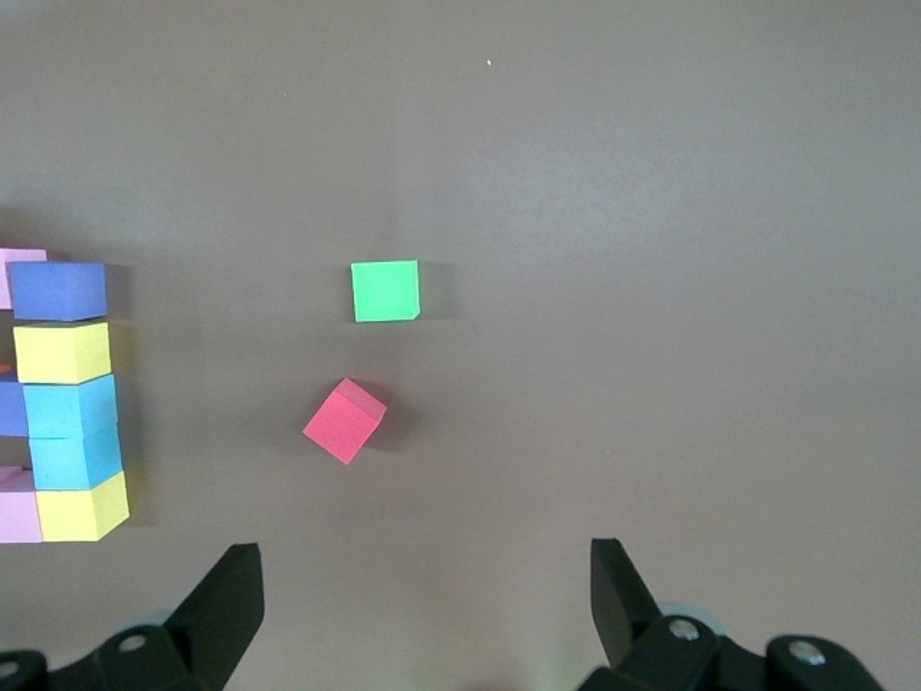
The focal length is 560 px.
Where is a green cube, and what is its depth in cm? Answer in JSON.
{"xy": [384, 287], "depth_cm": 56.8}
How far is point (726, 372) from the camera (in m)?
0.633
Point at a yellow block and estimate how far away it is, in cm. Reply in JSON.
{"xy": [55, 353], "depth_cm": 57.7}
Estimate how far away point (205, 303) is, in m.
0.633
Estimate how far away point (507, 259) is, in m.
0.618
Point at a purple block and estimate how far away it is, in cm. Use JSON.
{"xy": [17, 493], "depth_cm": 60.3}
